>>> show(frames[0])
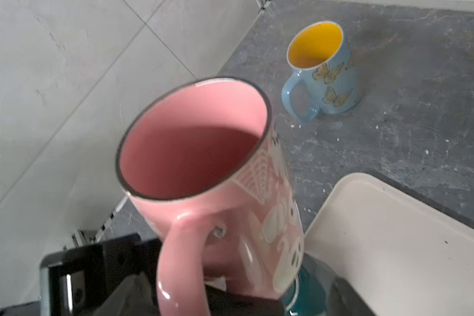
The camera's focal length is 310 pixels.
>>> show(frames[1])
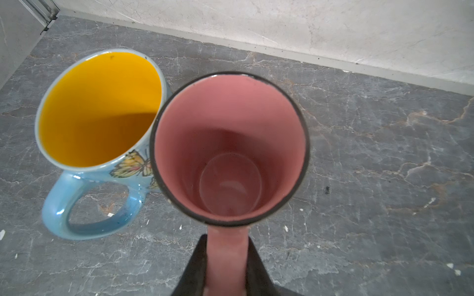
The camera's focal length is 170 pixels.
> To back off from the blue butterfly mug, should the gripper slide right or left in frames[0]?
left
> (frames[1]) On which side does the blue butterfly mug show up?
left
